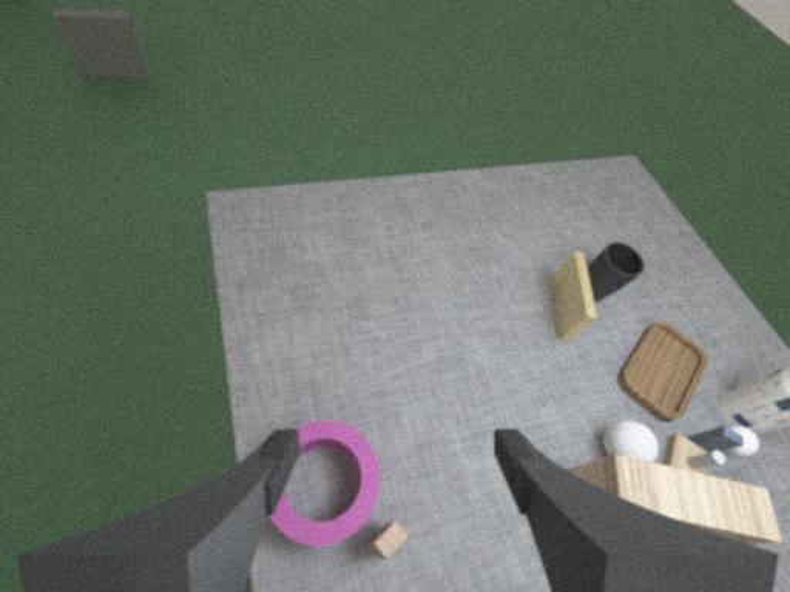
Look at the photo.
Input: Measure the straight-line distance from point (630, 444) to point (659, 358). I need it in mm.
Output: 184 mm
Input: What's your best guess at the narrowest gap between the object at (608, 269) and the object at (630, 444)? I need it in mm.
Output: 185 mm
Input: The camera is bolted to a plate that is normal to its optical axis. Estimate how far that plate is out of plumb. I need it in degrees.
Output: 57 degrees
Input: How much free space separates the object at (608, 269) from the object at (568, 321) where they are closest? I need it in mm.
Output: 25 mm
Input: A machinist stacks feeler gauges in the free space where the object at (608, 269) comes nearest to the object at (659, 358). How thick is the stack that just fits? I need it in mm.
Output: 72 mm
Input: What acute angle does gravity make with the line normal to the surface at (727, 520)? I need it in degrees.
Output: 1 degree
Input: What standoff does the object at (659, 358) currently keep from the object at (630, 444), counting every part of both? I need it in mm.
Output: 52 mm
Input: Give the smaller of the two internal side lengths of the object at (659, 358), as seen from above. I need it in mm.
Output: 73 mm
